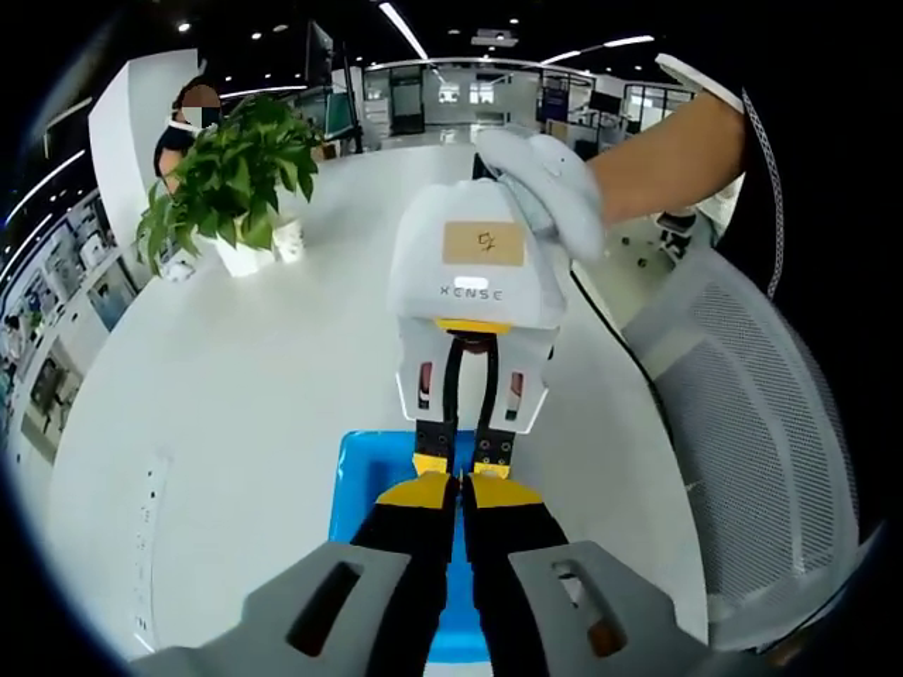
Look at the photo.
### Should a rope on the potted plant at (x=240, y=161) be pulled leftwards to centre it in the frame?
no

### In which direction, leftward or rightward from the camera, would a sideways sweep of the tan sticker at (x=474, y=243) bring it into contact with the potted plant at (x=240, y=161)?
leftward

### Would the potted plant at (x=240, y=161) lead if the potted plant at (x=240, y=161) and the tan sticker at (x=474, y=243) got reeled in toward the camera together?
no

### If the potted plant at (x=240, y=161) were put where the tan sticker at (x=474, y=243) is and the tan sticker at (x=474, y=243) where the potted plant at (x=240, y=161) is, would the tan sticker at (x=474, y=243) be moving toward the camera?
no

